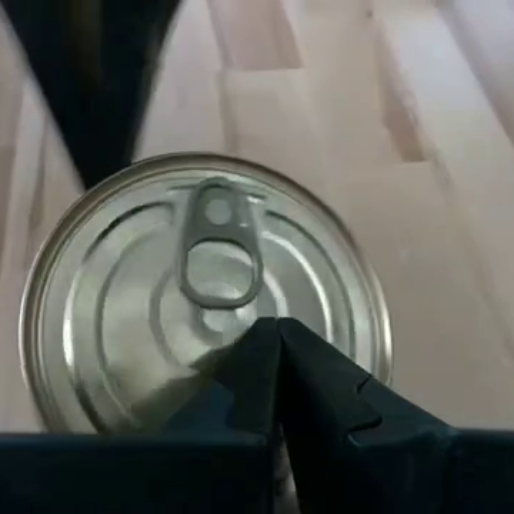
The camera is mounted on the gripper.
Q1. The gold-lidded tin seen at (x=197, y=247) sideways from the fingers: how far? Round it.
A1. left 2 centimeters

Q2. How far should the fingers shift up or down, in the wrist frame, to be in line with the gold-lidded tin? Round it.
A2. up 2 centimeters

